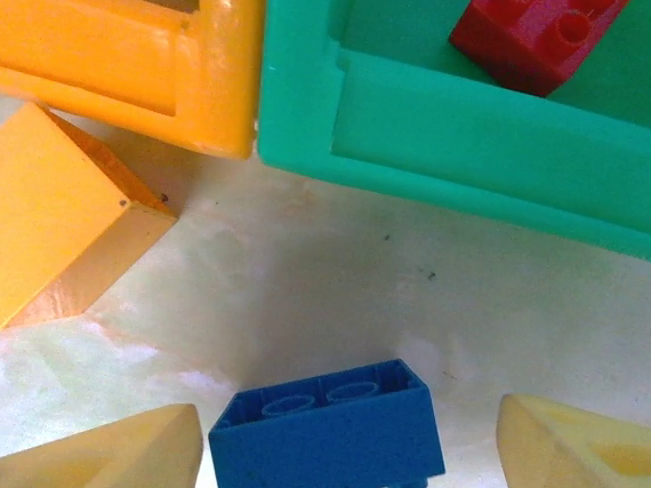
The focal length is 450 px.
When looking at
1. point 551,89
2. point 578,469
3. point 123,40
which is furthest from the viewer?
point 551,89

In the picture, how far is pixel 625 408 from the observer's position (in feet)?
0.411

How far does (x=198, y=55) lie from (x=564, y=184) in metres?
0.077

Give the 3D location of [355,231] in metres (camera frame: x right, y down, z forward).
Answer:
(0.009, -0.004, 0.127)

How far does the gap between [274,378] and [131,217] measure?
2.26 inches

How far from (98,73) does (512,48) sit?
0.318ft

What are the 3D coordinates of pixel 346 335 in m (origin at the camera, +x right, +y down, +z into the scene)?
(0.006, 0.026, 0.126)

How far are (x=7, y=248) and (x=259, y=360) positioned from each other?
65 millimetres

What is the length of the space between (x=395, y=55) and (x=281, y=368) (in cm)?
9.4

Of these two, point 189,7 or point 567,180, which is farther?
point 189,7

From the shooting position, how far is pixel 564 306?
12.7 centimetres

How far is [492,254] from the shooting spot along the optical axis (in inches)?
5.02

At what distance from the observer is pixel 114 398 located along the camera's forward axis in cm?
12.4

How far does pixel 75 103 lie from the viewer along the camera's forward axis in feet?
0.315

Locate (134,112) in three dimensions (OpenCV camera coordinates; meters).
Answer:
(-0.040, -0.028, 0.094)

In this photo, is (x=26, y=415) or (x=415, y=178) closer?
(x=415, y=178)

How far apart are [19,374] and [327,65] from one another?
0.384 feet

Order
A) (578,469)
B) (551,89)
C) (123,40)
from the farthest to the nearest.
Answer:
(551,89) → (123,40) → (578,469)

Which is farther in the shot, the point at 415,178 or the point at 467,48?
the point at 467,48

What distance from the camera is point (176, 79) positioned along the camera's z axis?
0.087 meters

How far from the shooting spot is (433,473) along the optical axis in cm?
9.3

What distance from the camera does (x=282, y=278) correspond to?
0.414 feet

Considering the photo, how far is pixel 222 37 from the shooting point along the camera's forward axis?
0.079m
